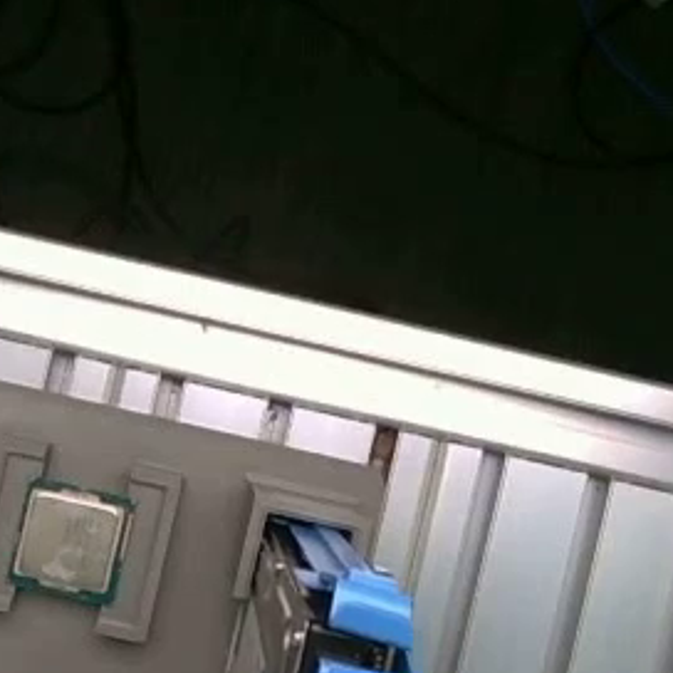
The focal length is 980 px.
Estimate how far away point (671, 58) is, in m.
1.200
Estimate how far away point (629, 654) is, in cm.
35.8
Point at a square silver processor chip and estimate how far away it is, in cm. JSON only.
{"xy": [75, 528], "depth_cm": 33.2}
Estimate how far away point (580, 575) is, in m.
0.358
